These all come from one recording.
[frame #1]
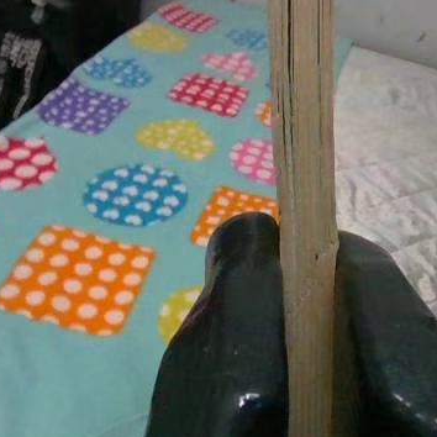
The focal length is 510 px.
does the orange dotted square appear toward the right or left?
Left
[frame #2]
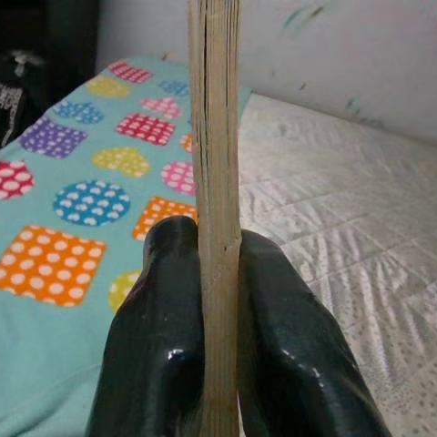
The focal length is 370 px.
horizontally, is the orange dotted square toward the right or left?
Left
